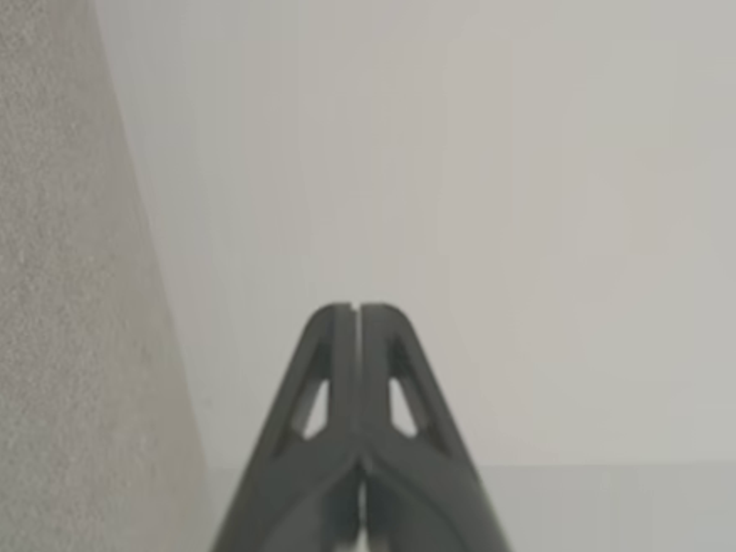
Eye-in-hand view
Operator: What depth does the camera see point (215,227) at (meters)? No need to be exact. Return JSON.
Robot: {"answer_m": 0.68}
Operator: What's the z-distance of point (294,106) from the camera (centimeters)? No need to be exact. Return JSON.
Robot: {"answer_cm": 60}
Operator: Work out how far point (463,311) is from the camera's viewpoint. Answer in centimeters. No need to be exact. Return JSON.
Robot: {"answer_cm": 70}
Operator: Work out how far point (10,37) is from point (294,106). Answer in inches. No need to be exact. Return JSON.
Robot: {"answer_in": 13}
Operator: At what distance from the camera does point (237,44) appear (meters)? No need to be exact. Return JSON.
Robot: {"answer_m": 0.57}
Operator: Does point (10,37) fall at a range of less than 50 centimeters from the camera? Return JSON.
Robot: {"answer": true}
